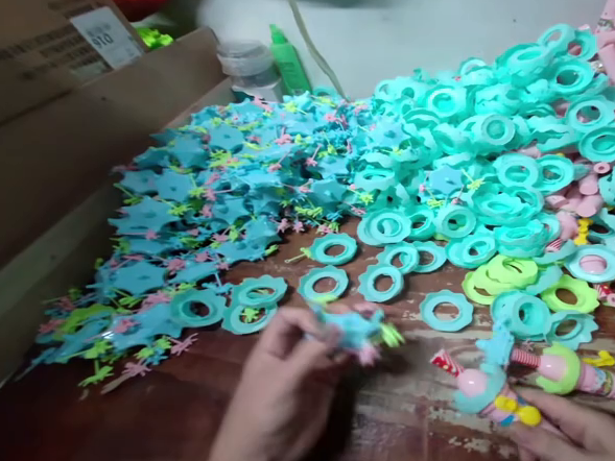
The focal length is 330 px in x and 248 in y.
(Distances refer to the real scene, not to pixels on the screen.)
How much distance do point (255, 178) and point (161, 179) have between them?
139 millimetres

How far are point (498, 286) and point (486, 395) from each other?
0.147m

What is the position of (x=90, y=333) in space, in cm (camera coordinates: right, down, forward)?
(-20.3, 13.7, 43.2)

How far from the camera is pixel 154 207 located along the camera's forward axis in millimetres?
472

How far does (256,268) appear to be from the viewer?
1.571ft

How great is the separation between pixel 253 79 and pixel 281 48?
0.091 meters

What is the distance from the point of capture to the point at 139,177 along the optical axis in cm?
50.8

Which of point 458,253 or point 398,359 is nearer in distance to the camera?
point 398,359

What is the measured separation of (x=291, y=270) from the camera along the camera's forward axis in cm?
45.7

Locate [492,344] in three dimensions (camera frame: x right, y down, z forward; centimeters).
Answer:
(16.6, 14.1, 27.1)

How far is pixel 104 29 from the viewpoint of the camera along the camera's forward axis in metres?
0.510

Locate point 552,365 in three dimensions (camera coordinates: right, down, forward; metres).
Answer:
(0.216, 0.165, 0.250)

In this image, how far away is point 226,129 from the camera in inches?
19.36

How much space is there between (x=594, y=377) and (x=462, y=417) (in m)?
0.129

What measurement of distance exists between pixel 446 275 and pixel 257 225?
0.829ft

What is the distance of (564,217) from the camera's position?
32.6 cm

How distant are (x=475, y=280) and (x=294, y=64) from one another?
62.4 cm

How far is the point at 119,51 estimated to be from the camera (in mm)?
531

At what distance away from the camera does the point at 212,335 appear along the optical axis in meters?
0.424

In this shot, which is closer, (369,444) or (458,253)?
(369,444)
